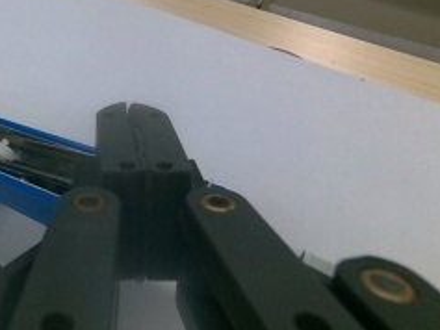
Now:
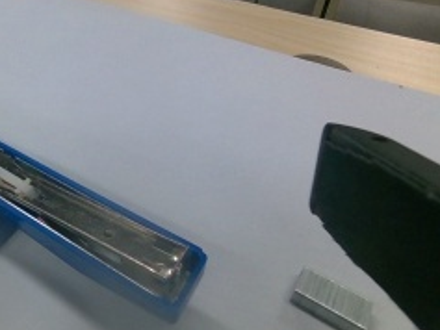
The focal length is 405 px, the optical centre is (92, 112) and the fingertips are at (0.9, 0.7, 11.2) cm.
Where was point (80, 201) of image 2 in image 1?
[70, 153]
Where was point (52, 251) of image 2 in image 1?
[39, 217]
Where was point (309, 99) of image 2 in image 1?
[280, 84]
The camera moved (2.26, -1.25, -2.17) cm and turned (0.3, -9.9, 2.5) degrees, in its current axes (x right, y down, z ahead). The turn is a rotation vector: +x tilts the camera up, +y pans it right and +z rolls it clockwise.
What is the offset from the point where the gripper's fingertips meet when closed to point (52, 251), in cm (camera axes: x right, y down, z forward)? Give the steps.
Same point in image 1: (39, 217)
Lens distortion: small
Without the rotation = (39, 217) rotated by (-0.3, 9.9, -2.5) degrees = (114, 219)
Parallax in x = 114 - 52 = 62 px
Pixels from centre = 114 - 92 = 22 px
Depth = (focal length · move right - pixels from centre · move ahead) / parallax = (405 · 2.26 - 22 · (-2.17)) / 62 = (915.3 - (-47.74)) / 62 = 963.04 / 62 = 15.5 cm
Right of the camera = (x - centre x) · depth / focal length = (52 - 92) · 15.5 / 405 = -1.5 cm
Down from the camera = (y - centre y) · depth / focal length = (251 - 112) · 15.5 / 405 = 5.3 cm
From the fingertips = (right, down, depth) - fingertips = (-1.5, 5.3, 15.5) - (0.9, 0.7, 11.2) = (-2.4, 4.6, 4.3) cm
Between the fingers? no
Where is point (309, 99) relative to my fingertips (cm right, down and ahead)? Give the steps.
Same point in image 1: (280, 84)
Lens distortion: small
Without the rotation = (280, 84) rotated by (-0.3, 9.9, -2.5) degrees = (372, 73)
Parallax in x = 372 - 309 = 63 px
Pixels from centre = 372 - 92 = 280 px
Depth = (focal length · move right - pixels from centre · move ahead) / parallax = (405 · 2.26 - 280 · (-2.17)) / 63 = (915.3 - (-607.6)) / 63 = 1522.9 / 63 = 24.2 cm
Right of the camera = (x - centre x) · depth / focal length = (309 - 92) · 24.2 / 405 = 13.0 cm
Down from the camera = (y - centre y) · depth / focal length = (99 - 112) · 24.2 / 405 = -0.8 cm
From the fingertips = (right, down, depth) - fingertips = (13.0, -0.8, 24.2) - (0.9, 0.7, 11.2) = (12.1, -1.5, 13.0) cm
Between the fingers? no
